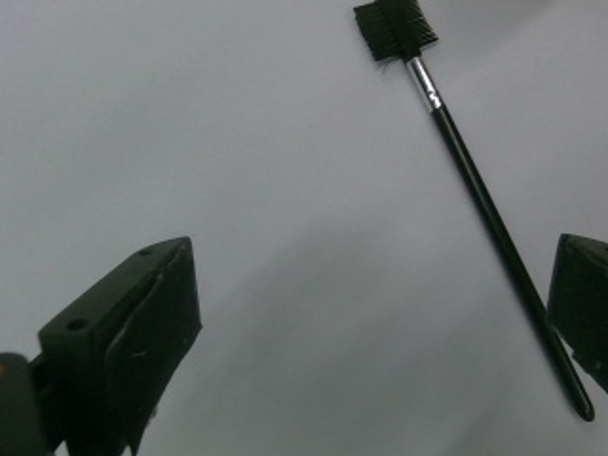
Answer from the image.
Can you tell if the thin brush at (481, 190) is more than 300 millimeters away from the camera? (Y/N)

N

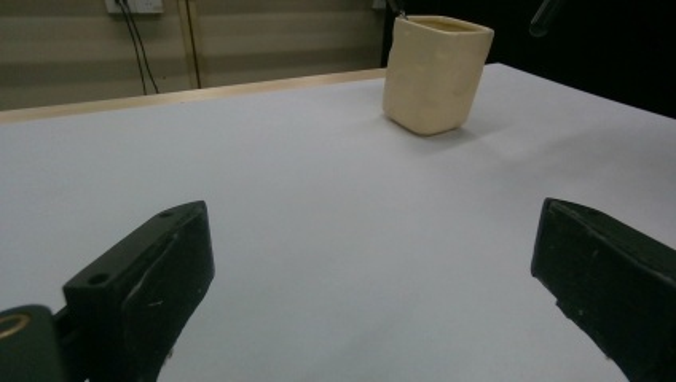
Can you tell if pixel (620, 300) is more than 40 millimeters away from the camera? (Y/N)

Y

